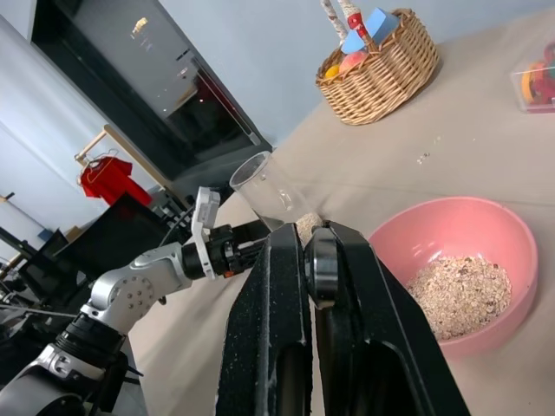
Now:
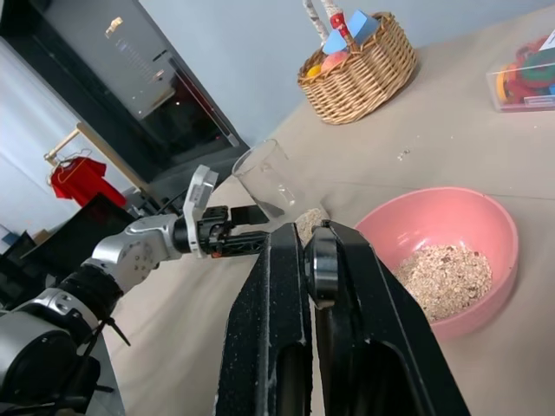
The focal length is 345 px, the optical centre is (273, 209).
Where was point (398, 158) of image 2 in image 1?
[417, 161]
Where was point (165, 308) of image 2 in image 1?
[185, 310]
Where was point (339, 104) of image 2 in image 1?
[358, 105]
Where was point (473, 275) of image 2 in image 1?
[491, 288]
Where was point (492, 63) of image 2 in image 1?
[520, 60]
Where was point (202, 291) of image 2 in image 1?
[221, 294]
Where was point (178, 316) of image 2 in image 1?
[197, 318]
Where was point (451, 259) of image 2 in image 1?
[469, 271]
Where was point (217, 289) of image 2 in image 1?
[235, 292]
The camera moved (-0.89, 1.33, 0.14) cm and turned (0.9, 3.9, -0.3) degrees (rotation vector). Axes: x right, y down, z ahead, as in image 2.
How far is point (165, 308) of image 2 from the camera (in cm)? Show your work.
Match in image 1: (185, 310)
Lens distortion: small
Corrected for the turn = (185, 310) rotated by (-0.9, -3.9, 0.3) degrees = (158, 317)
Parallax in y = 317 - 308 = 9 px, too small to triangulate
Depth by eye ≈ 51.4 cm
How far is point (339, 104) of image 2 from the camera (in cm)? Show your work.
Match in image 1: (358, 105)
Lens distortion: small
Corrected for the turn = (358, 105) rotated by (-0.9, -3.9, 0.3) degrees = (334, 113)
Parallax in y = 113 - 104 = 9 px, too small to triangulate
Depth by eye ≈ 57.9 cm
